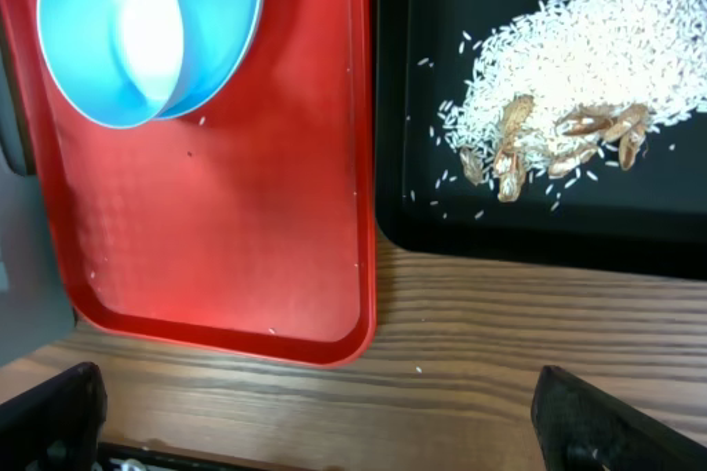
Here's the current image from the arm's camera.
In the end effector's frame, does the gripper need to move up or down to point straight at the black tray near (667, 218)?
Down.
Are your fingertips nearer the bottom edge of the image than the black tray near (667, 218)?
Yes.
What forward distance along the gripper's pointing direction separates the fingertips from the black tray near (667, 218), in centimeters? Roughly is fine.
Around 16 cm.
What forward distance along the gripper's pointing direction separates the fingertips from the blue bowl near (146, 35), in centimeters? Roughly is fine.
Around 28 cm.
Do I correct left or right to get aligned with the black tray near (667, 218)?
Right.
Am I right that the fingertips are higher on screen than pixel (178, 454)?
Yes.
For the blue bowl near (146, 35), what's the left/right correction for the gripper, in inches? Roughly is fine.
Left 5 in.
